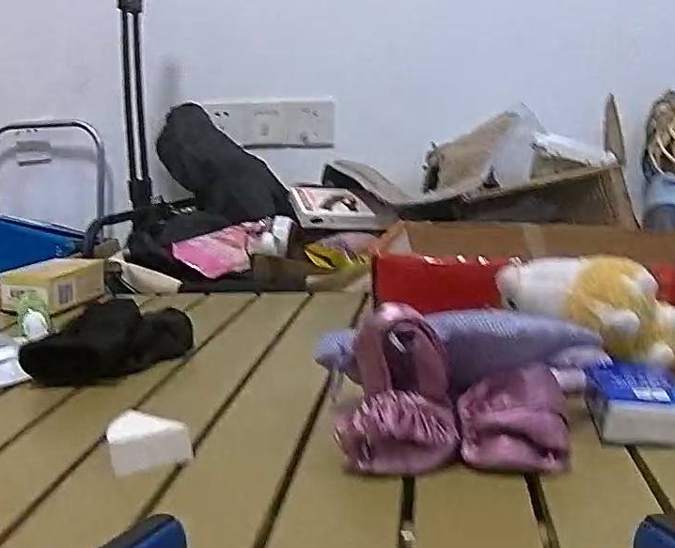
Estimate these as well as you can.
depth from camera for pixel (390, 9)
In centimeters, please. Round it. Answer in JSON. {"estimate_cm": 126}
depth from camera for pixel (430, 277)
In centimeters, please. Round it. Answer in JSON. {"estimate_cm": 55}
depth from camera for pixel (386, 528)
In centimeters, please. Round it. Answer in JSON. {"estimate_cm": 28}
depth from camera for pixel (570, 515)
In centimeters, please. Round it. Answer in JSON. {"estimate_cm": 28}
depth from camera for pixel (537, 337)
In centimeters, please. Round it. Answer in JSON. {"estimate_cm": 34}
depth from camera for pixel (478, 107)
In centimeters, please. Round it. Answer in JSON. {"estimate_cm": 127}
